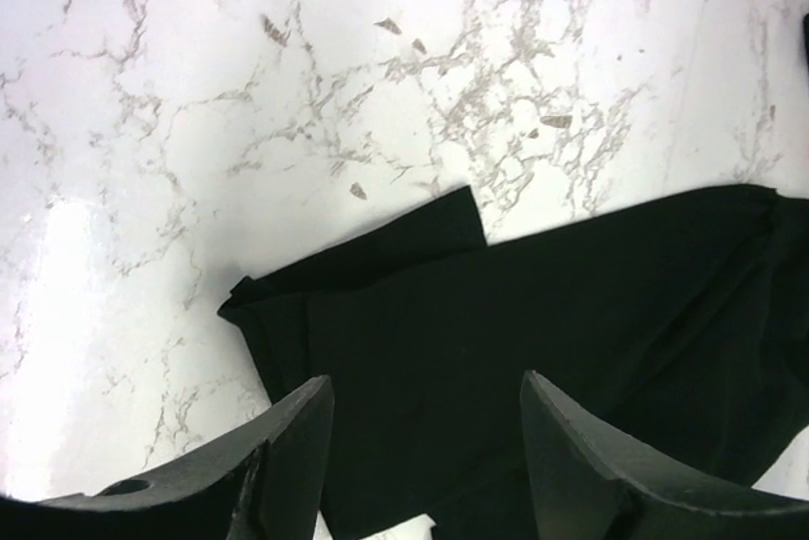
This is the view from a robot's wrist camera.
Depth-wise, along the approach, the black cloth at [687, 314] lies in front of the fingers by 18.0 centimeters.
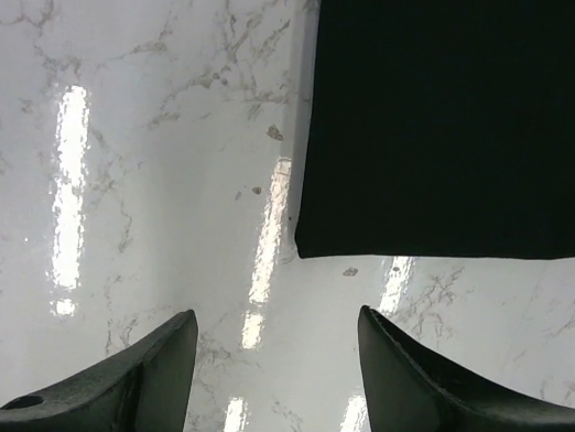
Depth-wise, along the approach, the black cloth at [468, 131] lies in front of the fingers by 15.5 centimeters.
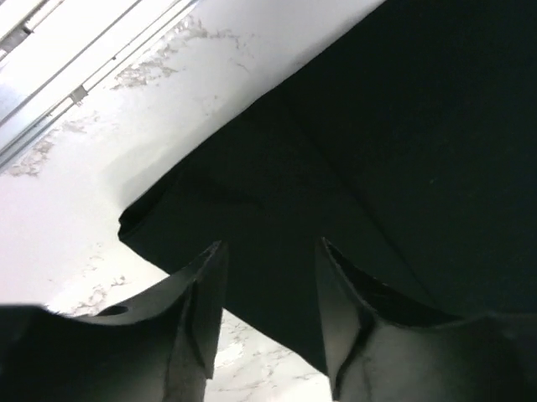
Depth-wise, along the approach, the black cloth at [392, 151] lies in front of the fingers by 6.4 centimeters.
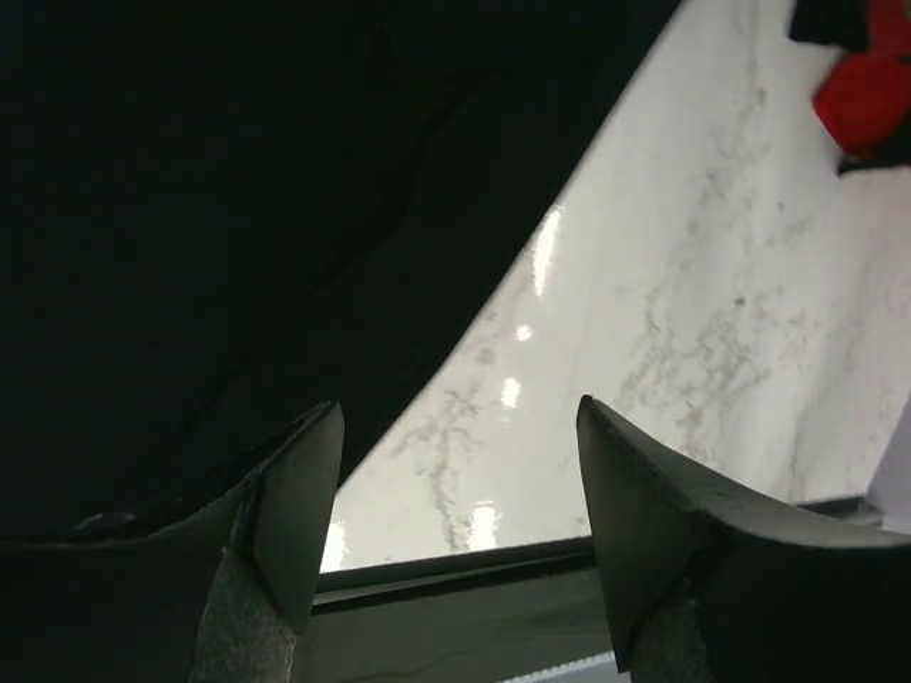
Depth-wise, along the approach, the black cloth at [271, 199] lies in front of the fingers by 16.7 centimeters.
